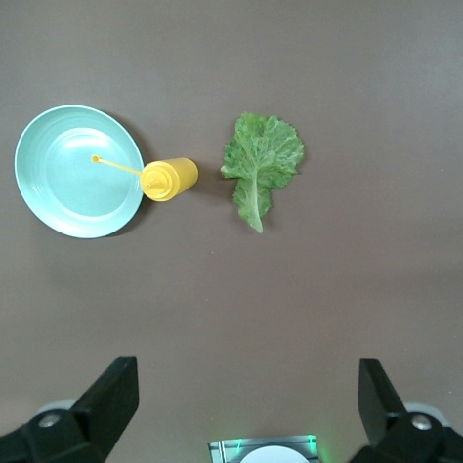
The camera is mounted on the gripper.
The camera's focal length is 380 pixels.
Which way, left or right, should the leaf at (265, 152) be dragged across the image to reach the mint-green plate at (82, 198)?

Left

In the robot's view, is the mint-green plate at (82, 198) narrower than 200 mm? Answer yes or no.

Yes

